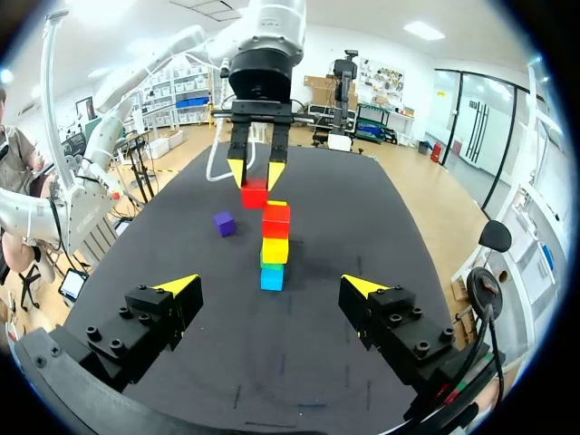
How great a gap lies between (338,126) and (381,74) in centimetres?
224.7

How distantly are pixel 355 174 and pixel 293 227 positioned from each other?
0.320 metres

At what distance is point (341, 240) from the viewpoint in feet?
1.140

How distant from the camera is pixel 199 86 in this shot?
3374 millimetres

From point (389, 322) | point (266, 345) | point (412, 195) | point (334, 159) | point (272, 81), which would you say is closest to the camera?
point (389, 322)

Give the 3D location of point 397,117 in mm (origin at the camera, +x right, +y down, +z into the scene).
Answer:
(2688, -2124, 3327)

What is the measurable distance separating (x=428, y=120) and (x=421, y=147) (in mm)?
782

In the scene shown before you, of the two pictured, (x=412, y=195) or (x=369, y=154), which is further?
(x=369, y=154)

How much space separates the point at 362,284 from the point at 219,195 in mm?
415

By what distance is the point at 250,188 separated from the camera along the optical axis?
231mm

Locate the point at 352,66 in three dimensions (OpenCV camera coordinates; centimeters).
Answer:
(87.9, -172.3, 166.8)

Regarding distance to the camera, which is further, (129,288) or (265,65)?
(129,288)

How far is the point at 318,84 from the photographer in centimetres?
302.9

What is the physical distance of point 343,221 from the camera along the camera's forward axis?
15.40 inches

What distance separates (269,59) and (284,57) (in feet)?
0.061

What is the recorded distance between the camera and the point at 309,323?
22.5 cm

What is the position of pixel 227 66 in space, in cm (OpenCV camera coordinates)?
(-7.4, -21.0, 21.2)

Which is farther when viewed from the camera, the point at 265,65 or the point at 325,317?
the point at 325,317

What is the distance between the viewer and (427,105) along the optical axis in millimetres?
2909

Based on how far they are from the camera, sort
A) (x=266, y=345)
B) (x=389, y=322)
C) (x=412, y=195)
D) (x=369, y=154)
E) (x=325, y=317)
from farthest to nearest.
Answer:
1. (x=369, y=154)
2. (x=412, y=195)
3. (x=325, y=317)
4. (x=266, y=345)
5. (x=389, y=322)

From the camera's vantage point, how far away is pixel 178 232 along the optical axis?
0.346 m

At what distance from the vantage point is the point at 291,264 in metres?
0.305

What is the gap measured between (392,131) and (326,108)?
165.5cm
